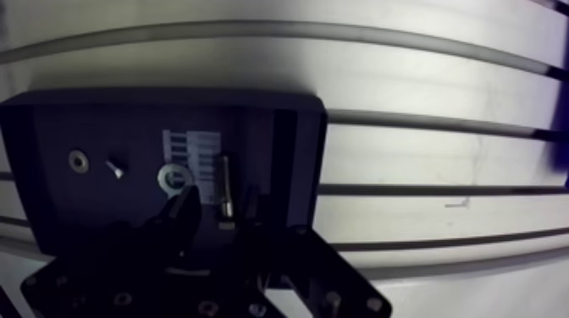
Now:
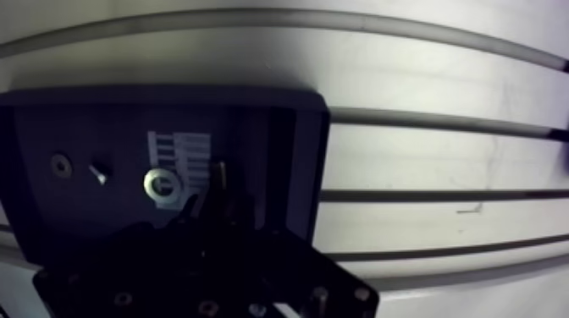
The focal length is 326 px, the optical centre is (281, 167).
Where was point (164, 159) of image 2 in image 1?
[177, 155]
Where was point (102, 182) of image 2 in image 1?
[119, 176]
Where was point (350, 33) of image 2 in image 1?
[346, 43]
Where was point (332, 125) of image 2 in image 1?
[329, 125]
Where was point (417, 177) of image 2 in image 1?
[407, 173]
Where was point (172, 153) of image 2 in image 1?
[184, 150]
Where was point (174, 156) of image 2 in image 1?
[187, 152]
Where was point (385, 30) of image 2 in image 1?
[378, 39]
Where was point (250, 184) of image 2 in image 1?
[255, 178]
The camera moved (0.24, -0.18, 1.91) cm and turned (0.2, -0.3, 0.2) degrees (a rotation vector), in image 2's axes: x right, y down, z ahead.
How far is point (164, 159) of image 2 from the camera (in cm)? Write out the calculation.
Same point in image 1: (177, 155)
Lens distortion: small
Without the rotation = (177, 155) rotated by (-0.2, 0.3, -0.2) degrees = (179, 157)
Disparity in x = 179 - 164 = 15 px
Pixels from centre = 179 - 281 = -102 px
Depth = (focal length * move right - pixels from centre * move ahead) / disparity = (326 * 0.24 - (-102) * 1.91) / 15 = (78.24 - (-194.82)) / 15 = 273.06 / 15 = 18.2 cm
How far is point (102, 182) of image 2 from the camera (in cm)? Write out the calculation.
Same point in image 1: (119, 176)
Lens distortion: too large to triangulate
Depth by eye: about 17.2 cm
